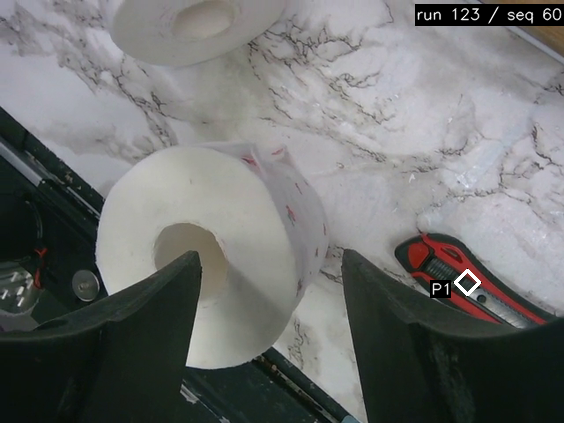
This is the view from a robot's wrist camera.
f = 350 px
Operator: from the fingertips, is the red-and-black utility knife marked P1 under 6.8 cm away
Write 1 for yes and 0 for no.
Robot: 0
